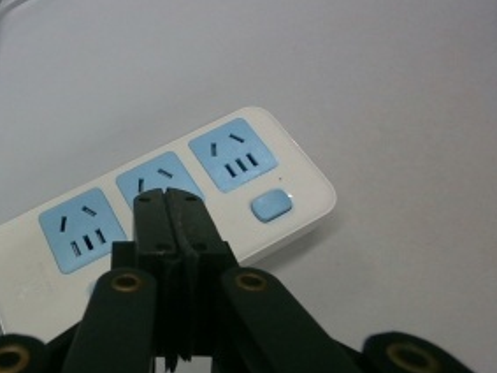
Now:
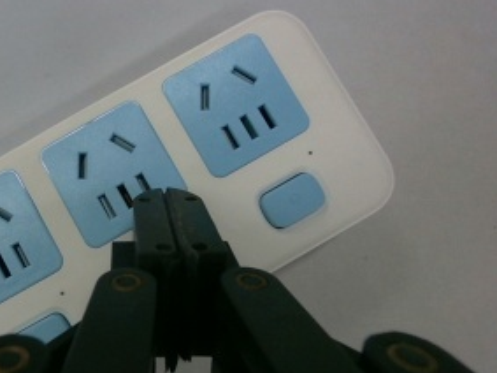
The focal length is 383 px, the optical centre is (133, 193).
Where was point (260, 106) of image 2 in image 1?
[247, 154]
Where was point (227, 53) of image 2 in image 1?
[226, 127]
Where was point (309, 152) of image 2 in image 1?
[279, 178]
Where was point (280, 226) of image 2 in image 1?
[264, 220]
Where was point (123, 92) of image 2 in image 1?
[165, 147]
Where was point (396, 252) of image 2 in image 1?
[359, 261]
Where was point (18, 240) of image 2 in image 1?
[99, 227]
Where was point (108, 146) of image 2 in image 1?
[156, 175]
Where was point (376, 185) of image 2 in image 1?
[325, 198]
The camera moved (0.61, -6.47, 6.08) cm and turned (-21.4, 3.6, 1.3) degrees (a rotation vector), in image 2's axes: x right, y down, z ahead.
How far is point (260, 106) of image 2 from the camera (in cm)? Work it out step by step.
In image 1: (247, 154)
Lens distortion: small
Without the rotation = (247, 154) rotated by (21.4, -3.6, -1.3) degrees = (230, -5)
Disparity in y = -5 − 106 = -111 px
Pixels from centre = -5 − 193 = -198 px
Depth = (focal length × move down − pixels from centre × move ahead) / disparity = (383 × (-6.47) − (-198) × 6.08) / (-111) = (-2478.01 − (-1203.84)) / (-111) = -1274.17 / (-111) = 11.5 cm
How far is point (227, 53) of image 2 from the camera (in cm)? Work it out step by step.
In image 1: (226, 127)
Lens distortion: small
Without the rotation = (226, 127) rotated by (21.4, -3.6, -1.3) degrees = (209, -39)
Disparity in y = -39 − 53 = -92 px
Pixels from centre = -39 − 193 = -232 px
Depth = (focal length × move down − pixels from centre × move ahead) / disparity = (383 × (-6.47) − (-232) × 6.08) / (-92) = (-2478.01 − (-1410.56)) / (-92) = -1067.45 / (-92) = 11.6 cm
